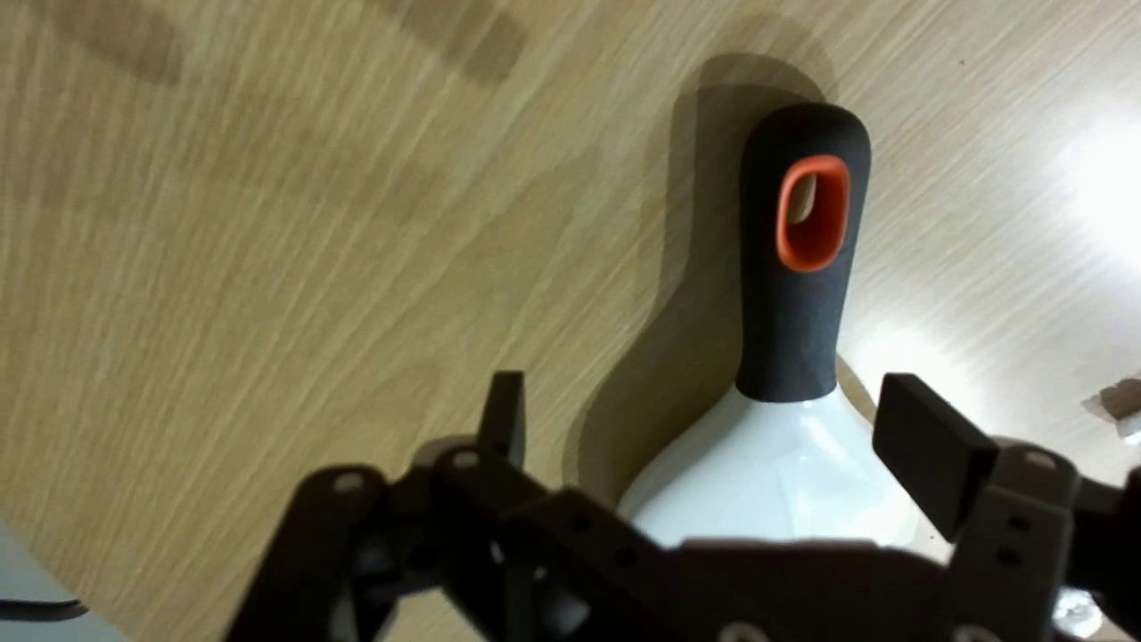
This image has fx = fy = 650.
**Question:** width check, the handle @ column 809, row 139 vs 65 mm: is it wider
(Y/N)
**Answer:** N

